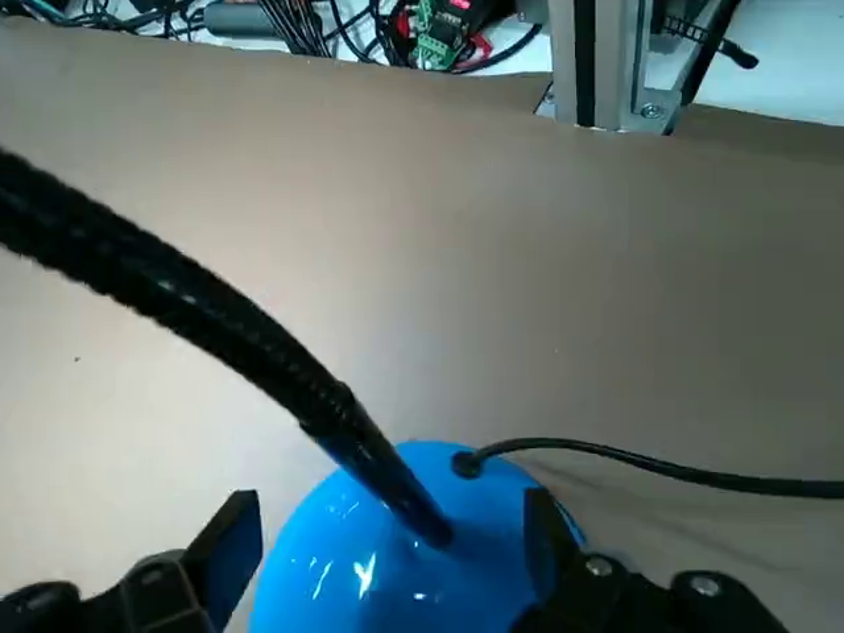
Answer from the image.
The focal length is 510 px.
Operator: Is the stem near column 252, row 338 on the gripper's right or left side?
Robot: Going by the photo, left.
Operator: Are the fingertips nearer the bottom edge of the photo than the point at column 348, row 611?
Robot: No.
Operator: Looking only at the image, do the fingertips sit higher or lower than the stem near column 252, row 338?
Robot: The fingertips are lower in the image.
